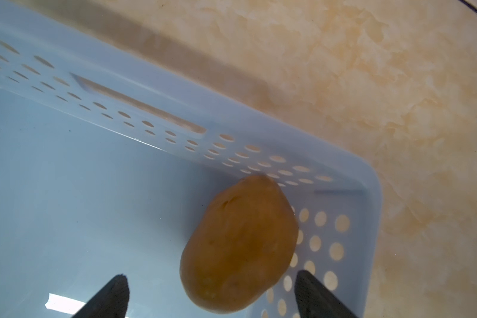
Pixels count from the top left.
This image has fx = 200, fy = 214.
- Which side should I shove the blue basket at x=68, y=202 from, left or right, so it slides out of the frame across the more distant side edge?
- left
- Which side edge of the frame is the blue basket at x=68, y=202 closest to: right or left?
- left
